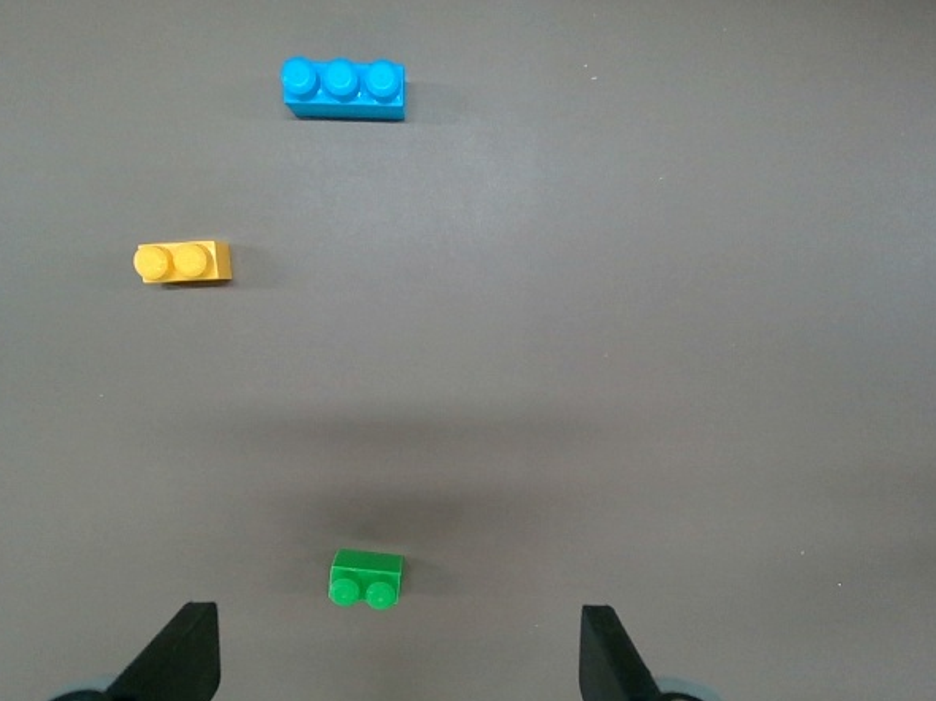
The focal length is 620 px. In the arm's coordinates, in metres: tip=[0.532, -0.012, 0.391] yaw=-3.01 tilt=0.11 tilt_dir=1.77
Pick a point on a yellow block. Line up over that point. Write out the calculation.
Yellow block: at (194, 260)
Spot straight below the gripper: (426, 371)
Error right in the image ≈ -0.182 m
Error up in the image ≈ 0.103 m
Image right, in the arm's axes = (cos(yaw), sin(yaw)) = (cos(-3.01), sin(-3.01)) = (-0.991, -0.131)
Image up, in the arm's axes = (-sin(yaw), cos(yaw)) = (0.131, -0.991)
Move = error right × image right + error up × image up = -0.182 × (-0.991, -0.131) + 0.103 × (0.131, -0.991) = (0.194, -0.078) m
Target = tip + move = (0.532, -0.012) + (0.194, -0.078) = (0.726, -0.090) m
Length of the move = √(0.194² + (-0.078)²) = 0.209 m
Lined up before moving (within 0.02 m)? 0.209 ≥ 0.02, so no
